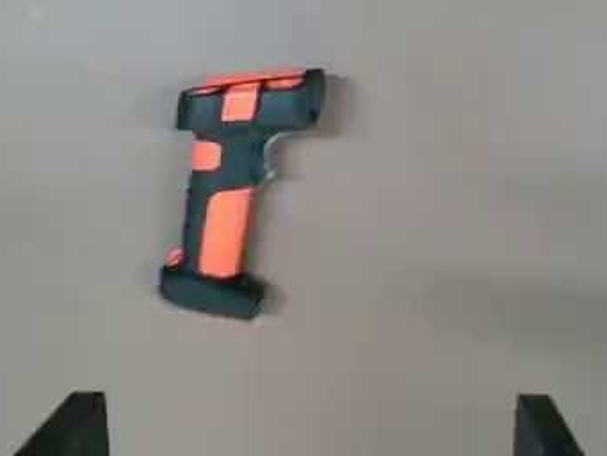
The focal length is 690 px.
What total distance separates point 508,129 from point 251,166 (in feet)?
0.629

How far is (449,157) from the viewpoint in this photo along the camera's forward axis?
513 mm

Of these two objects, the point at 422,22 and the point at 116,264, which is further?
the point at 116,264

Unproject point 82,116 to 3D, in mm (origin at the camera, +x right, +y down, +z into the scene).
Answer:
(-171, -87, 546)

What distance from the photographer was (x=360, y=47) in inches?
20.00

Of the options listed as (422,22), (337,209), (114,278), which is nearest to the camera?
(422,22)

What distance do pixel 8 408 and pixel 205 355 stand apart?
17.5 centimetres

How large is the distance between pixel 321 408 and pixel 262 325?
0.269 feet

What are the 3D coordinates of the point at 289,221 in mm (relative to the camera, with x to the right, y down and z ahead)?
(-10, -5, 538)

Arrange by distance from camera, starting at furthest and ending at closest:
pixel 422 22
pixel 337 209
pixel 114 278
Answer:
pixel 114 278 > pixel 337 209 > pixel 422 22

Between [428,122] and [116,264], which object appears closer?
[428,122]

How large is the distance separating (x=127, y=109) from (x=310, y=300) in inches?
8.08

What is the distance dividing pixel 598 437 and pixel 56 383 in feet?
1.436

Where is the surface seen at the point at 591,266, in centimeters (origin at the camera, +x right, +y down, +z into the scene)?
(21.9, 2.9, 51.4)

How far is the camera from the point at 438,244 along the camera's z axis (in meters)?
0.526

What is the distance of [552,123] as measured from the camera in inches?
19.65

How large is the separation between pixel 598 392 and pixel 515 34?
11.14 inches

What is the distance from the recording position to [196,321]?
563mm

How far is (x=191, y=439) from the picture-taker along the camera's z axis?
22.86 inches

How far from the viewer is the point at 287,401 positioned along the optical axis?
56.4 centimetres

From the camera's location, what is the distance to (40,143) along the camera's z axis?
554mm

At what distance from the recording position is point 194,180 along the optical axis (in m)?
0.497

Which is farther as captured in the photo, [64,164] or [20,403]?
[20,403]
